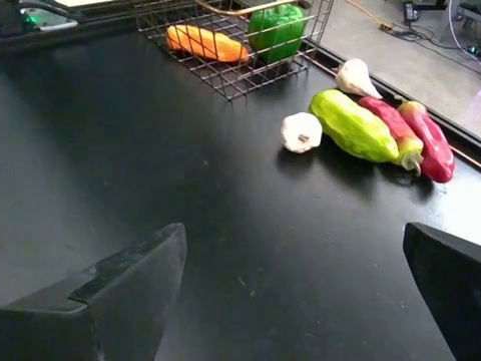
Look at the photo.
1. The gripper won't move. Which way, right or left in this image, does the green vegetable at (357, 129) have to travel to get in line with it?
Left
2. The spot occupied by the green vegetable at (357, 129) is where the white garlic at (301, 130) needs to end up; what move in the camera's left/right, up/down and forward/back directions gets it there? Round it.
6 cm to the right; 0 cm up; 0 cm forward
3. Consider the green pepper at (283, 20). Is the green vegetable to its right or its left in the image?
Right
